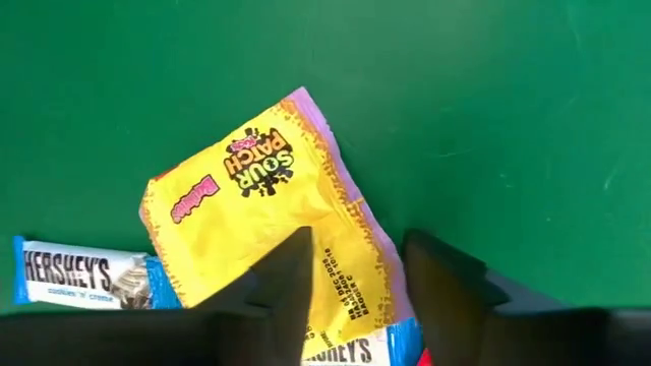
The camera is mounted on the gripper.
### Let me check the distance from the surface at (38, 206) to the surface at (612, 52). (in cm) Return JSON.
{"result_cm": 23}

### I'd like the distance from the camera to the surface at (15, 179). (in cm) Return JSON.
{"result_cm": 16}

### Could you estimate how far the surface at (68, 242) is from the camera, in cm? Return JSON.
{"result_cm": 15}

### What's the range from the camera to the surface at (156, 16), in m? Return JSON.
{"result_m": 0.12}

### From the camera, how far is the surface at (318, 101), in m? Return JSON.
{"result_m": 0.11}

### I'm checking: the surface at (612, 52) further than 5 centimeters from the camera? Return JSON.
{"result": true}

